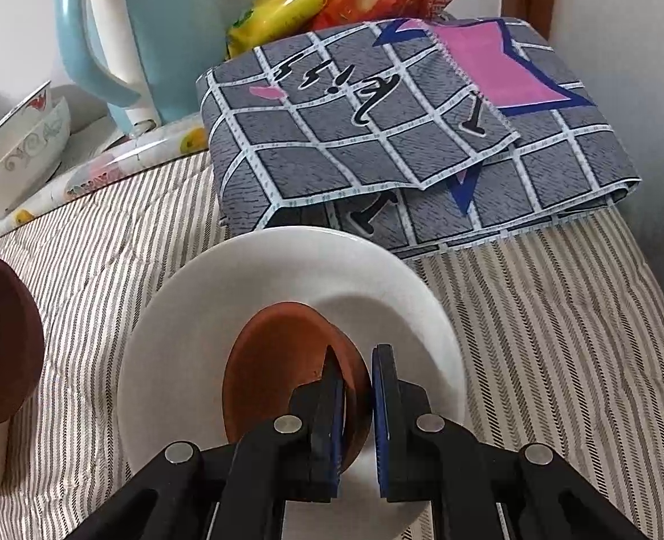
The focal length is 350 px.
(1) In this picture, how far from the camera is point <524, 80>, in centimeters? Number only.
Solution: 18.3
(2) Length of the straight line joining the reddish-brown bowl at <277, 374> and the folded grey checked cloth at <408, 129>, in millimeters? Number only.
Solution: 154
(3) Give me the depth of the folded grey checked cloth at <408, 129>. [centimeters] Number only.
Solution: 19.3
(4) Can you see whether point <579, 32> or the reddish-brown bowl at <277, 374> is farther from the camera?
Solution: point <579, 32>
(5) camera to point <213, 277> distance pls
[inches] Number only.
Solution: 5.3
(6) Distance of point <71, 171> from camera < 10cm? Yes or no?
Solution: No
